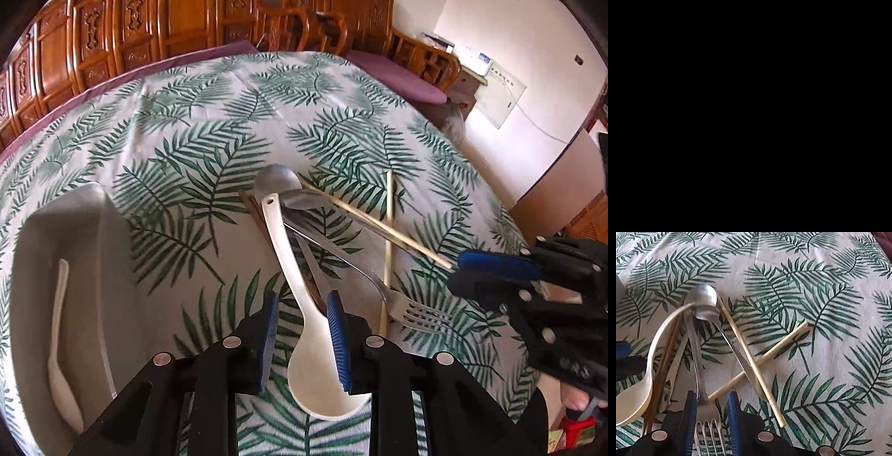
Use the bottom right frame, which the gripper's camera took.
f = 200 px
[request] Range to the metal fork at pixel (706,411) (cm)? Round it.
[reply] Maybe 18 cm.
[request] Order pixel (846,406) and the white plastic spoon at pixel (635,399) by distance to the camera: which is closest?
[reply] The closer one is the white plastic spoon at pixel (635,399).
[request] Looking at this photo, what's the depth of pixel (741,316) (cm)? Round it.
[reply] Roughly 24 cm.
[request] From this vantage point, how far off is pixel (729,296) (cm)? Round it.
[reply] That's 26 cm.
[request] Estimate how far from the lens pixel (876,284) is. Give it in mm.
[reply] 295 mm, roughly.
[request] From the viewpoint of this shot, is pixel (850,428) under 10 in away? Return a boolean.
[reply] True
